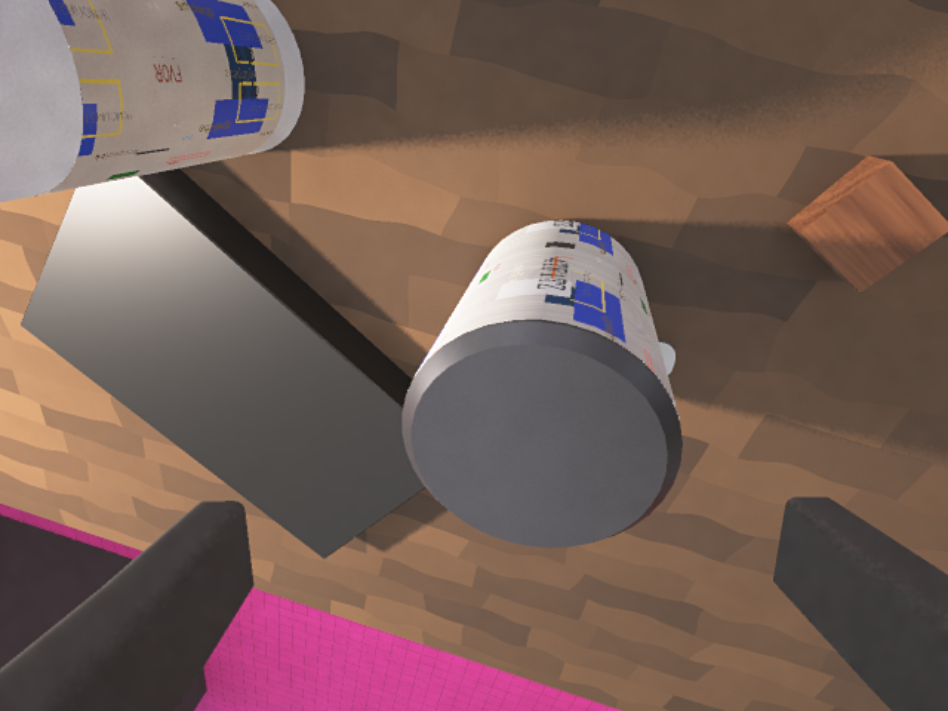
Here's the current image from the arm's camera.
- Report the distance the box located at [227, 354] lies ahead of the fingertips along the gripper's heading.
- ~15.4cm.
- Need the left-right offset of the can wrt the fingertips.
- Right 1.0cm.
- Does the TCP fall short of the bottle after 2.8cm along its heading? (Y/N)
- Y.
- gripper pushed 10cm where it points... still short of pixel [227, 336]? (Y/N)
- Y.
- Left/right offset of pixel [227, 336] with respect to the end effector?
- Left 12.6cm.
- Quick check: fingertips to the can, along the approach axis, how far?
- ~2.6cm.
